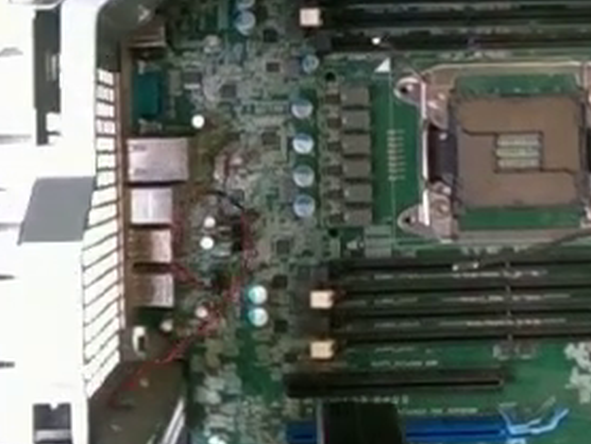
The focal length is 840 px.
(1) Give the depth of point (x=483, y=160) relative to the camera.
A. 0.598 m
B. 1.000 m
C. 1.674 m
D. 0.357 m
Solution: D. 0.357 m
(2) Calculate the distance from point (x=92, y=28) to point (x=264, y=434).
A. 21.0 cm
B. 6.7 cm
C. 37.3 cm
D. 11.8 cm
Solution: A. 21.0 cm
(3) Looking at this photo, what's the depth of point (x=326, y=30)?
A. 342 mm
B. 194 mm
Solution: A. 342 mm
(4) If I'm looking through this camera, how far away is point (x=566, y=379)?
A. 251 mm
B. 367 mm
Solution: B. 367 mm
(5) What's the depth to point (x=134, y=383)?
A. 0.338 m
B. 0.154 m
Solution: A. 0.338 m
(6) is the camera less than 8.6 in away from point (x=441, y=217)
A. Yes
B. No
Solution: B. No
